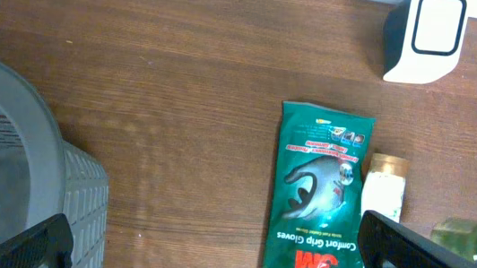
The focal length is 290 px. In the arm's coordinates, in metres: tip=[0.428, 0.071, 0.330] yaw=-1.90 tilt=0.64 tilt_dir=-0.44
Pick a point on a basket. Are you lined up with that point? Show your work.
Basket: pixel (12, 176)
Spot straight below the gripper: (196, 190)
Gap right in the picture ≈ -0.254 m
Gap up in the picture ≈ 0.018 m
Picture right, in the arm's axes = (cos(yaw), sin(yaw)) = (cos(-1.90), sin(-1.90)) = (-0.323, -0.946)
Picture up, in the arm's axes = (-sin(yaw), cos(yaw)) = (0.946, -0.323)
Move = gap right × picture right + gap up × picture up = -0.254 × (-0.323, -0.946) + 0.018 × (0.946, -0.323) = (0.099, 0.234) m
Target = tip + move = (0.428, 0.071) + (0.099, 0.234) = (0.527, 0.305) m
Length of the move = √(0.099² + 0.234²) = 0.254 m
Lined up (within 0.02 m)? 0.254 ≥ 0.02, so no
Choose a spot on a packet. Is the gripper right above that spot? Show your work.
Packet: pixel (312, 256)
Spot straight below the gripper: (196, 190)
Gap right in the picture ≈ 0.163 m
Gap up in the picture ≈ -0.089 m
Picture right, in the arm's axes = (cos(yaw), sin(yaw)) = (cos(-1.90), sin(-1.90)) = (-0.323, -0.946)
Picture up, in the arm's axes = (-sin(yaw), cos(yaw)) = (0.946, -0.323)
Move = gap right × picture right + gap up × picture up = 0.163 × (-0.323, -0.946) + (-0.089) × (0.946, -0.323) = (-0.137, -0.125) m
Target = tip + move = (0.428, 0.071) + (-0.137, -0.125) = (0.291, -0.054) m
Length of the move = √((-0.137)² + (-0.125)²) = 0.185 m
Lined up (within 0.02 m)? 0.185 ≥ 0.02, so no
